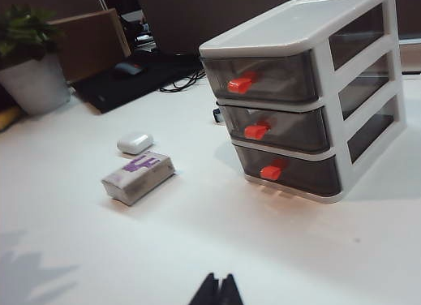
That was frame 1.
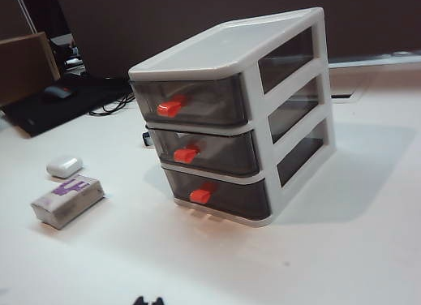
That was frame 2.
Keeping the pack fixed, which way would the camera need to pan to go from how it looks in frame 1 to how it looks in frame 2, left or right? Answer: right
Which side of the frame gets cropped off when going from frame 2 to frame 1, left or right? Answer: right
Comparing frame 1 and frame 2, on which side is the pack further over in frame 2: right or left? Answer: left
